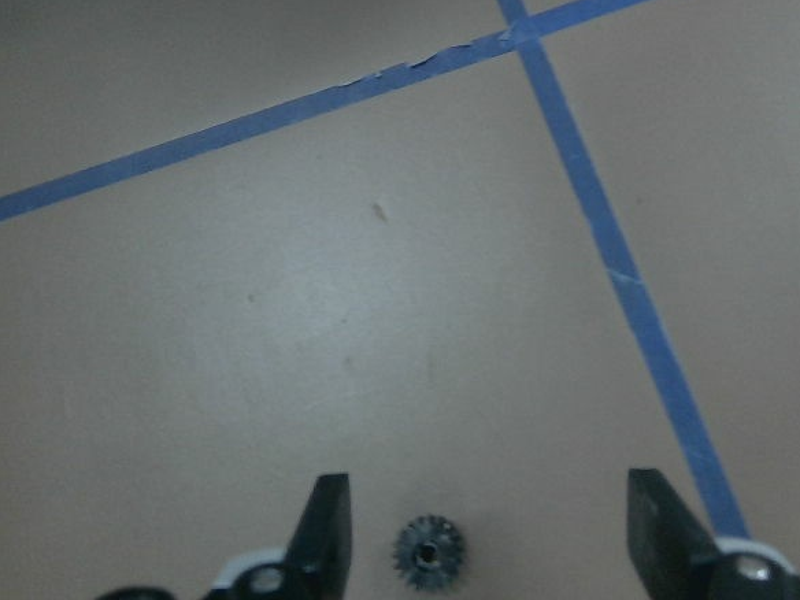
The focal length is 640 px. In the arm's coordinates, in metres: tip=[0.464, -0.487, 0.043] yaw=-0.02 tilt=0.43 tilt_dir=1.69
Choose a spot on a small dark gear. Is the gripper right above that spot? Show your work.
Small dark gear: at (429, 548)
Spot straight below the gripper: (487, 495)
Offset right in the picture ≈ -0.019 m
Offset up in the picture ≈ -0.015 m
Picture right, in the arm's axes = (cos(yaw), sin(yaw)) = (cos(-0.02), sin(-0.02)) = (1.000, -0.020)
Picture up, in the arm's axes = (-sin(yaw), cos(yaw)) = (0.020, 1.000)
Move = offset right × picture right + offset up × picture up = -0.019 × (1.000, -0.020) + (-0.015) × (0.020, 1.000) = (-0.019, -0.015) m
New position = tip + move = (0.464, -0.487) + (-0.019, -0.015) = (0.445, -0.502) m
Length of the move = √((-0.019)² + (-0.015)²) = 0.024 m
Lined up (within 0.02 m)? 0.024 ≥ 0.02, so no
